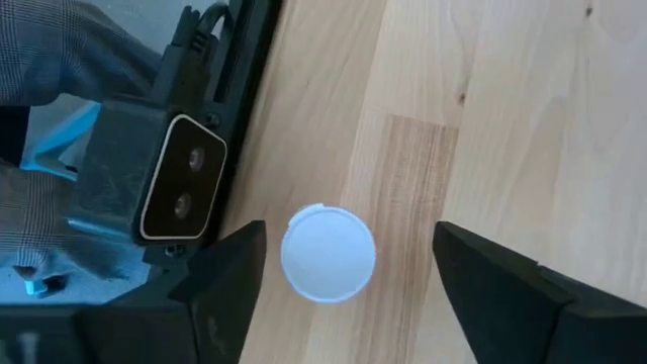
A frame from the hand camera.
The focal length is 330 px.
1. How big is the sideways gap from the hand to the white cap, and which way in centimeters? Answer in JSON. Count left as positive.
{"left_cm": 1}
